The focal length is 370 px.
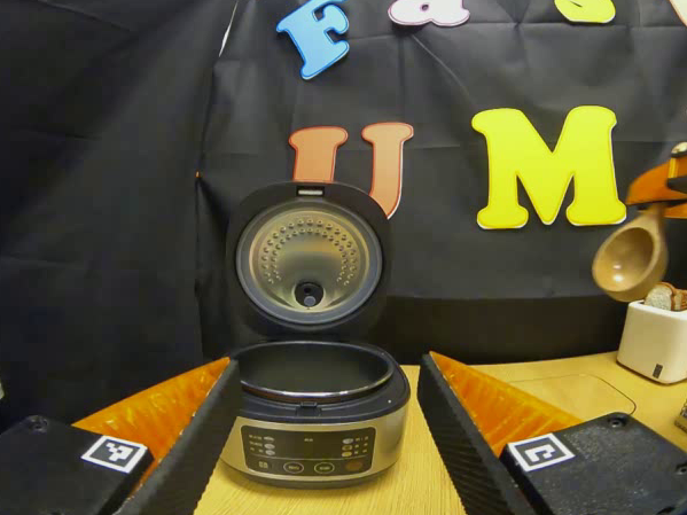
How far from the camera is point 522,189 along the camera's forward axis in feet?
2.213

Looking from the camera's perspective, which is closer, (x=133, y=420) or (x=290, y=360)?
(x=133, y=420)

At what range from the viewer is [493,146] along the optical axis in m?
0.690

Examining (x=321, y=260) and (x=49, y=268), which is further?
(x=49, y=268)

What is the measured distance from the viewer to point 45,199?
0.636 metres

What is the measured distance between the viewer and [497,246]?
705 mm

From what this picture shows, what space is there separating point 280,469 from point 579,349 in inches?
28.35

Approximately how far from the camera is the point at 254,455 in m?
0.272

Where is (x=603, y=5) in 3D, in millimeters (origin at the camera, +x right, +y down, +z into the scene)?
(690, -694, 518)

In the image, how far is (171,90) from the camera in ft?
2.757

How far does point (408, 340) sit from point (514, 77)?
2.350ft

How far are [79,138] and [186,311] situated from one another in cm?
58.1

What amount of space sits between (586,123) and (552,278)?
0.384 m

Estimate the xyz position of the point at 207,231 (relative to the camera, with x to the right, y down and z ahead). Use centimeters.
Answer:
(-36.2, -7.2, 91.4)

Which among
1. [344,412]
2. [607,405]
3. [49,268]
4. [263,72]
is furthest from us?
[263,72]

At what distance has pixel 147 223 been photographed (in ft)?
2.692

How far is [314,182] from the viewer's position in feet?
1.367

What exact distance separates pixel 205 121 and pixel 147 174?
0.887ft

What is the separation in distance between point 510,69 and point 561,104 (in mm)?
154

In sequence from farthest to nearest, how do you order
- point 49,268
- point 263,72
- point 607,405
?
point 263,72
point 49,268
point 607,405

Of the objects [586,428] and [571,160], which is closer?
[586,428]

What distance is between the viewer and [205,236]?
0.915m

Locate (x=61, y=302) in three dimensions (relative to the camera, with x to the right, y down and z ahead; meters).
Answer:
(-0.672, 0.152, 0.676)
